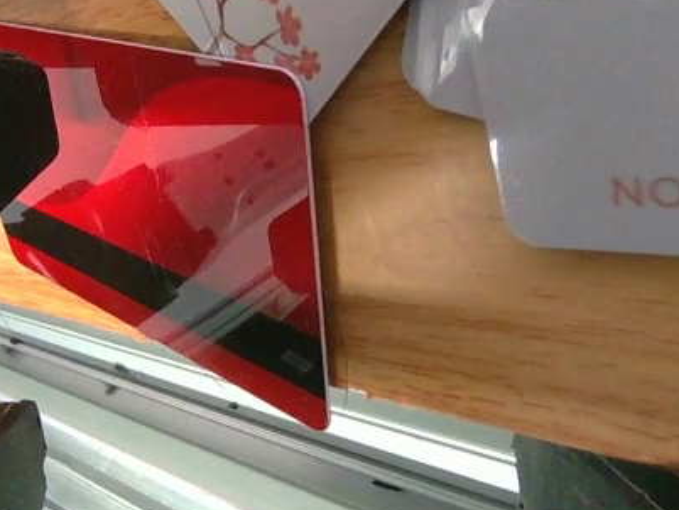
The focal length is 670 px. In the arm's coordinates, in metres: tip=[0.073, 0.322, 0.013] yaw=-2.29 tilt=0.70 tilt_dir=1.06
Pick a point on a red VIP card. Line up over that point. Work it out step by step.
Red VIP card: pixel (169, 213)
Spot straight below the gripper: (298, 421)
Gap right in the picture ≈ -0.025 m
Gap up in the picture ≈ 0.026 m
Picture right, in the arm's axes = (cos(yaw), sin(yaw)) = (cos(-2.29), sin(-2.29)) = (-0.659, -0.752)
Picture up, in the arm's axes = (-sin(yaw), cos(yaw)) = (0.752, -0.659)
Move = gap right · picture right + gap up · picture up = -0.025 · (-0.659, -0.752) + 0.026 · (0.752, -0.659) = (0.036, 0.002) m
Target = tip + move = (0.073, 0.322) + (0.036, 0.002) = (0.109, 0.324) m
Distance to move = √(0.036² + 0.002²) = 0.036 m
Lined up to begin with (within 0.02 m)? 0.036 ≥ 0.02, so no
